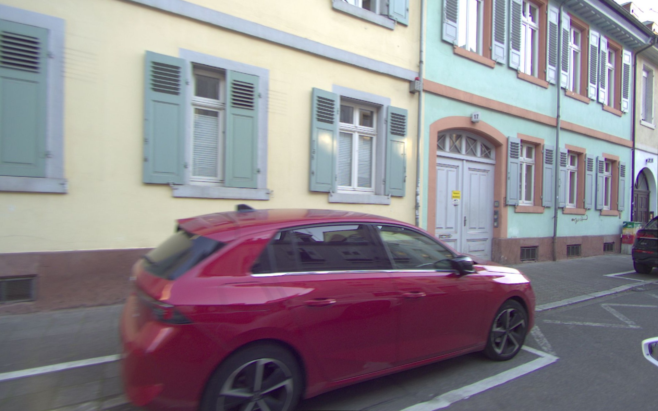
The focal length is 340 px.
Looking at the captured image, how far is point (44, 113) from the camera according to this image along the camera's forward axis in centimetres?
417

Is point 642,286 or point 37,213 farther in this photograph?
point 642,286

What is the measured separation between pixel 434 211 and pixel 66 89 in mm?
7190

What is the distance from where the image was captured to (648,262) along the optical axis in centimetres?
889

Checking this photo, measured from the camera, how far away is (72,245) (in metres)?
4.34

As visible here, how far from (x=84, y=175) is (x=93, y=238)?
80 centimetres

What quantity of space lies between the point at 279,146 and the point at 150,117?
1.96 meters

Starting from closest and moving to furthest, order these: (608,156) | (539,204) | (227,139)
1. (227,139)
2. (539,204)
3. (608,156)

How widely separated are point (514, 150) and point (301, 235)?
28.9 feet

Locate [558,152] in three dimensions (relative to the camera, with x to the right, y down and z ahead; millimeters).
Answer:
(7021, -1632, 10429)

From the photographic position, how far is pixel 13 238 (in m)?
4.07

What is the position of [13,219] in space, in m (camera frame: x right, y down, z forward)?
(-3.83, 0.13, 4.06)

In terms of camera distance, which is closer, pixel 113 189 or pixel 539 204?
pixel 113 189

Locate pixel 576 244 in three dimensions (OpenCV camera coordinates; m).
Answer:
(8.19, 1.16, 11.25)

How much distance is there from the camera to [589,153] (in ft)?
38.0

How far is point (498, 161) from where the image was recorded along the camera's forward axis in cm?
908

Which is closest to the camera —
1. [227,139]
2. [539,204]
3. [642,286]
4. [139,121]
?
[139,121]

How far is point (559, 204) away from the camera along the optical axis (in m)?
10.6

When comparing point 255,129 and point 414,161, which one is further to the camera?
point 414,161

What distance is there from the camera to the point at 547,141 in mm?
10238

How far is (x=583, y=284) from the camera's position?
7.06 meters

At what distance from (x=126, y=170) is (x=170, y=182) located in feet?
1.86

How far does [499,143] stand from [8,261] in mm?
10015
